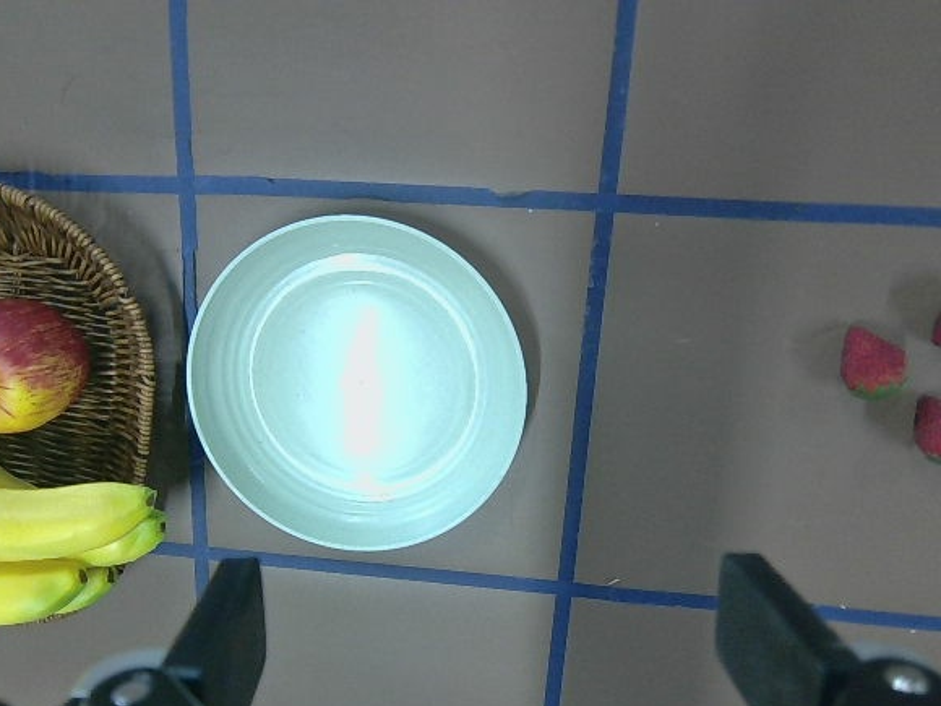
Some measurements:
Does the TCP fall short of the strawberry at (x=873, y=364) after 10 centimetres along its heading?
Yep
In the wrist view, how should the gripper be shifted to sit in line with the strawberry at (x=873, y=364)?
21.1 centimetres right; 0.1 centimetres up
